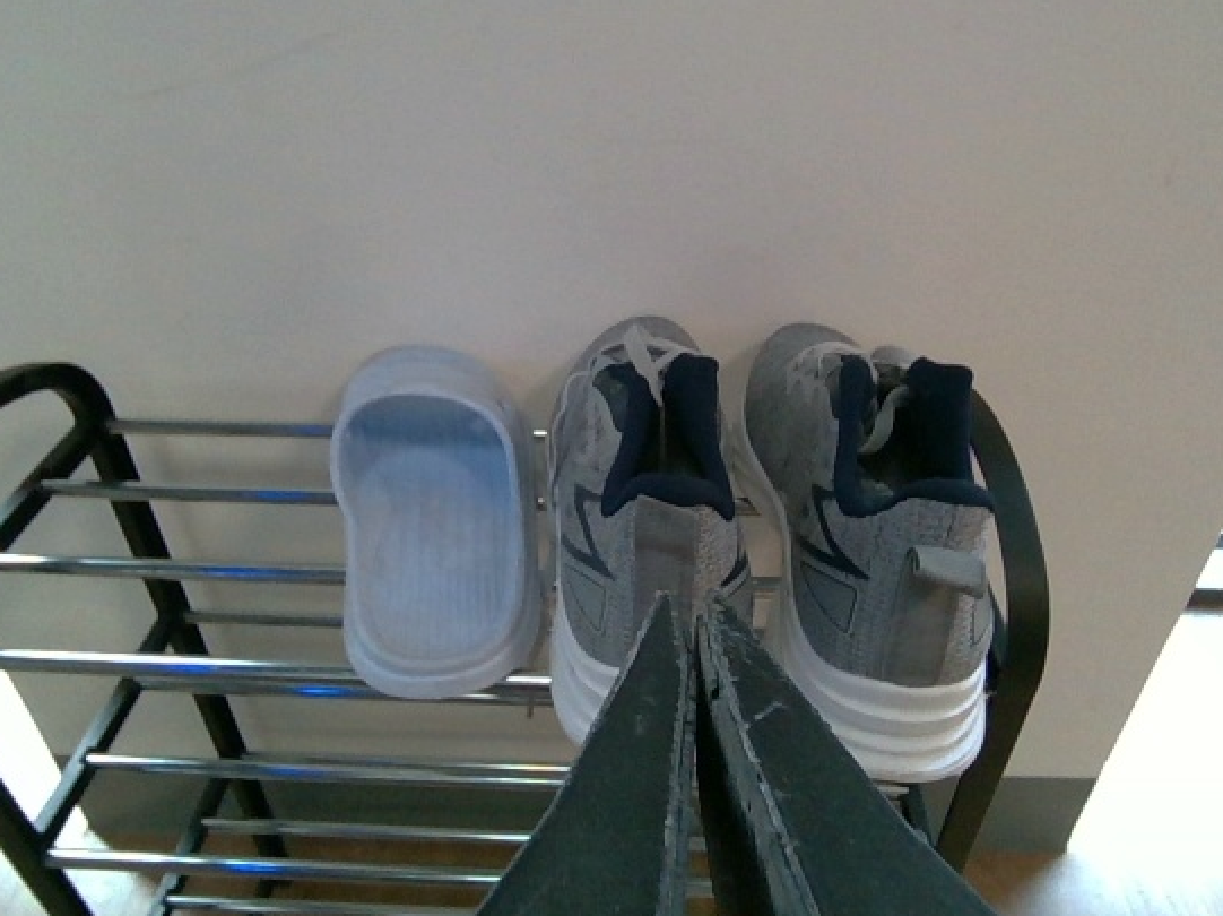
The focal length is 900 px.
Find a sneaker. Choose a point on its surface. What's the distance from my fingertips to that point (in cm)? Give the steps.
Where the fingertips would meet: at (690, 620), depth ~ 10.0 cm
Sneaker: at (853, 451), depth ~ 34.0 cm
Forward = object depth - fingertip depth = 34.0 - 10.0 = 24.0 cm
Right of the fingertips ~ 8.0 cm
Down from the fingertips ~ -1.0 cm
Distance = sqrt(forward**2 + right**2 + down**2) = sqrt(24.0**2 + 8.0**2 + (-1.0)**2) = 25.3 cm
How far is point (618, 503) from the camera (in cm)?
30.6
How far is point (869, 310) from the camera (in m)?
0.51
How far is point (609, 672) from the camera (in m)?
0.32
